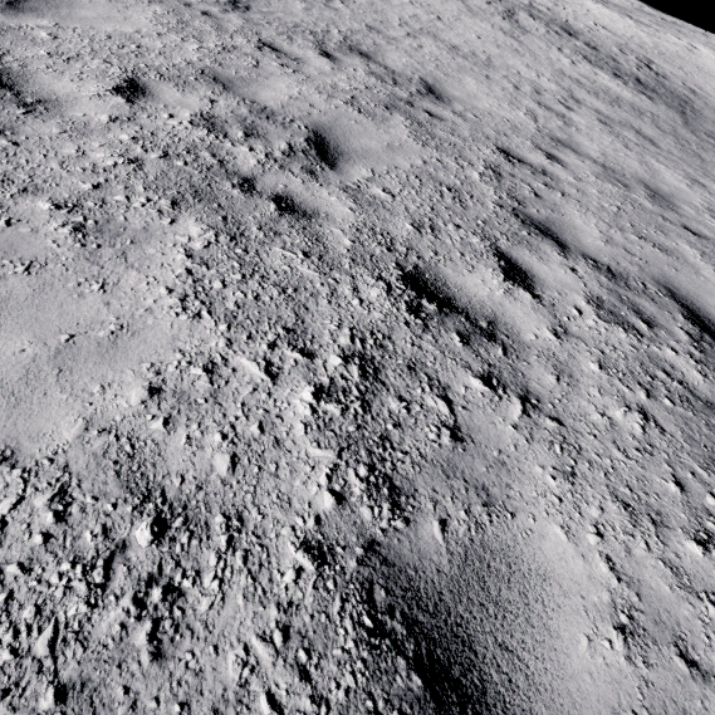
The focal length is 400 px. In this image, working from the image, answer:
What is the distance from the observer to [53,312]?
78.8 inches

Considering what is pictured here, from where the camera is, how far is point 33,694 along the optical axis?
1123 mm

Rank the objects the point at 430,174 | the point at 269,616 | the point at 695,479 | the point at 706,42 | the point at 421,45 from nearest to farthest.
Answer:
1. the point at 269,616
2. the point at 695,479
3. the point at 430,174
4. the point at 421,45
5. the point at 706,42

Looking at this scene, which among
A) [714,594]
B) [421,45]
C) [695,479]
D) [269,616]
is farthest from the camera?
[421,45]

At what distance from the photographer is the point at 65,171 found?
2833mm

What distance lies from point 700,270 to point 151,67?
6716 mm

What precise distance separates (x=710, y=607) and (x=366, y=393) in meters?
1.84

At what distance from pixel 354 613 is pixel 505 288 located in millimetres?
2650

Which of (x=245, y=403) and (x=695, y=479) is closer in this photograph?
(x=245, y=403)

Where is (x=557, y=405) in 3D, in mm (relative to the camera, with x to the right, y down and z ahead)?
(1236, 296, 2457)

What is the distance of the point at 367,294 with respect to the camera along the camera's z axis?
2743 millimetres

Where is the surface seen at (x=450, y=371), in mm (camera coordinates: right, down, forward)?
(566, 85, 2428)

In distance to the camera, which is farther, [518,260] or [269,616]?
[518,260]

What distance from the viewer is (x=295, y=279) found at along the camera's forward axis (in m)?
2.66

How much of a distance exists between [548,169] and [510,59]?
7300mm

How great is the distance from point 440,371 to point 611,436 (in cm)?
110

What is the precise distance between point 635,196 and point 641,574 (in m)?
6.20

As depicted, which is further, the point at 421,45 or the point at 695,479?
the point at 421,45

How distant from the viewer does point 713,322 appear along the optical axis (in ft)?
12.5

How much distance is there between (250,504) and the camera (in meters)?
1.61

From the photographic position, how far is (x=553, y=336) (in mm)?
2971

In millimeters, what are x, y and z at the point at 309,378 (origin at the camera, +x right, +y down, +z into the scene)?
(-248, 113, 2115)

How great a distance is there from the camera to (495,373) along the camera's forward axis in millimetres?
2517
